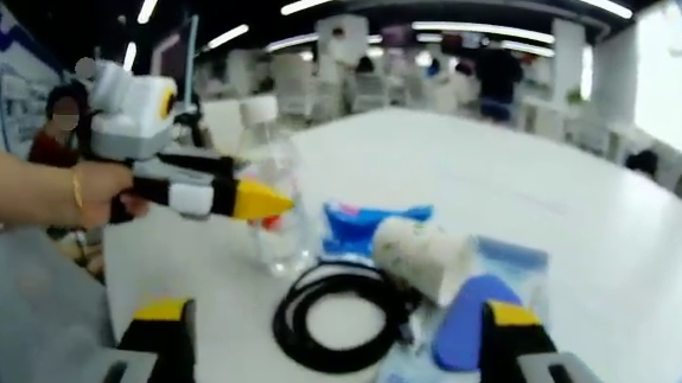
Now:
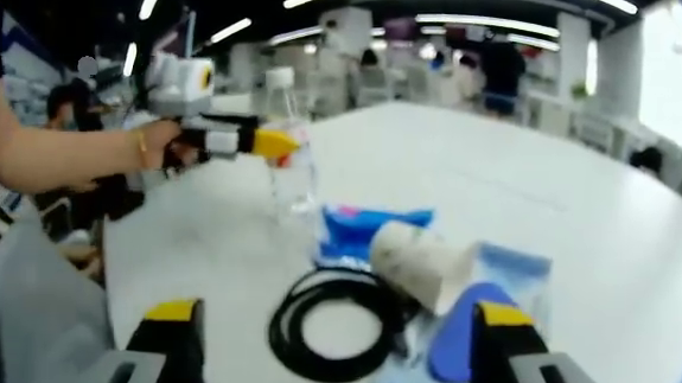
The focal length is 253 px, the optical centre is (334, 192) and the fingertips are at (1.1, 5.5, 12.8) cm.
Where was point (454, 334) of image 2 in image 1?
[459, 326]
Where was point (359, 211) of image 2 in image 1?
[360, 209]
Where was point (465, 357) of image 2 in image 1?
[474, 353]
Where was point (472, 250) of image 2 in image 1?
[471, 244]
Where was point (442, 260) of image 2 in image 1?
[444, 249]
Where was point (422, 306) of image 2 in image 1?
[425, 297]
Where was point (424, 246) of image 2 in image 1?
[424, 239]
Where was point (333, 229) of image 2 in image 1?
[335, 225]
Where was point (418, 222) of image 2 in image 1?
[417, 217]
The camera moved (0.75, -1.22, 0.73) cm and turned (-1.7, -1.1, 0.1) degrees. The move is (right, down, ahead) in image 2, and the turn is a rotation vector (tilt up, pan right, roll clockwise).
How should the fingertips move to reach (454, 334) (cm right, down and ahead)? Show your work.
Same point in image 1: (459, 326)
Lens distortion: too large to triangulate
Depth by eye ≈ 16.4 cm
Right of the camera ≈ 9.8 cm
Down from the camera ≈ 11.5 cm
Offset = (right, down, depth) - fingertips = (9.8, 11.5, 16.4) - (1.1, 5.5, 12.8) = (8.7, 6.0, 3.6) cm
Would closing now pinch that exact spot? no
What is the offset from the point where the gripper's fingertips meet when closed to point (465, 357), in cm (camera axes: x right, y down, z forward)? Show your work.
Same point in image 1: (474, 353)
Lens distortion: too large to triangulate
Depth by eye ≈ 14.4 cm
Right of the camera ≈ 10.1 cm
Down from the camera ≈ 12.7 cm
Offset = (right, down, depth) - fingertips = (10.1, 12.7, 14.4) - (1.1, 5.5, 12.8) = (9.0, 7.2, 1.6) cm
Would closing now pinch that exact spot? no
